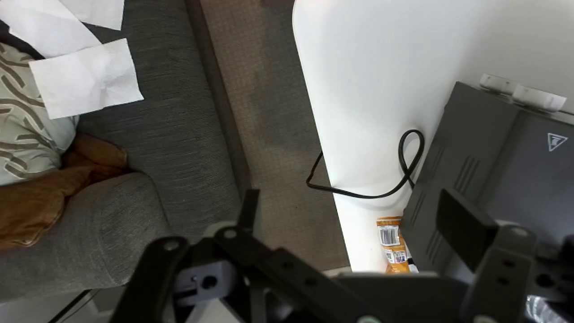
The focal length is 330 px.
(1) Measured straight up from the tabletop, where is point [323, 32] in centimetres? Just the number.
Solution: 0.0
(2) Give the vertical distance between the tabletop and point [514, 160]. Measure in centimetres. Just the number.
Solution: 19.8
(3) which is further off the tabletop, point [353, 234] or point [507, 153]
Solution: point [507, 153]
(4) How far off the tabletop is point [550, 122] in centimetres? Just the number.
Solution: 19.8
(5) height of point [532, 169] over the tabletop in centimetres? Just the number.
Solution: 19.9
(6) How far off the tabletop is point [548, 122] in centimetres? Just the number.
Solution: 19.8
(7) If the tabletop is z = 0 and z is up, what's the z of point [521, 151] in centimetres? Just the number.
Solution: 19.8
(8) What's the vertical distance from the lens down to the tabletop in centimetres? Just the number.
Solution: 50.4
